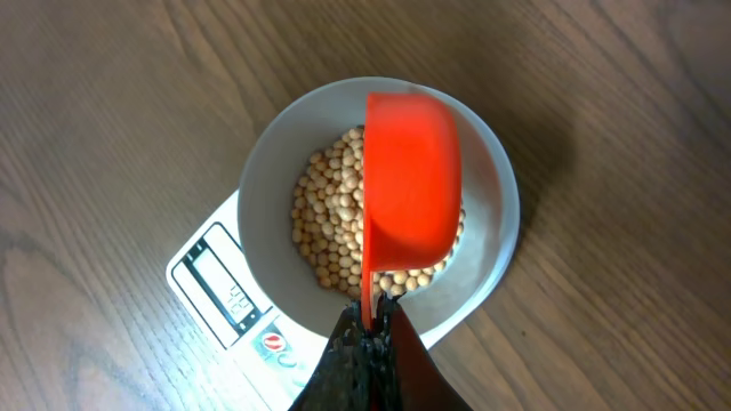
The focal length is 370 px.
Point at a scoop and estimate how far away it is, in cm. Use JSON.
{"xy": [412, 163], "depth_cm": 10.6}
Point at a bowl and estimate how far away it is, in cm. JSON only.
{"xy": [308, 126], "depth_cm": 18.8}
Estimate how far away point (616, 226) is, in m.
0.219
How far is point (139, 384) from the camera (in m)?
0.267
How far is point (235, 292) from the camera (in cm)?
23.9
